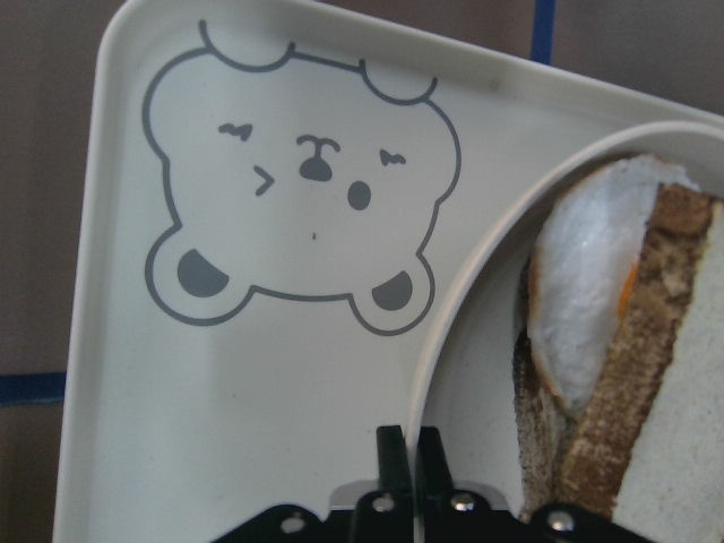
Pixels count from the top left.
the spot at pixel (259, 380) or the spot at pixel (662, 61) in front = The spot at pixel (259, 380)
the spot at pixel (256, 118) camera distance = 18.1 centimeters
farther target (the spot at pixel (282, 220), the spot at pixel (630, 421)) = The spot at pixel (282, 220)
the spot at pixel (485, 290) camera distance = 17.5 centimeters
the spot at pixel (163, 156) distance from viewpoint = 17.2 centimeters
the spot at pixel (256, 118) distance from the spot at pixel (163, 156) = 3.4 centimeters
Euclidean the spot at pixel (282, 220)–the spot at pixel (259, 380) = 5.8 centimeters
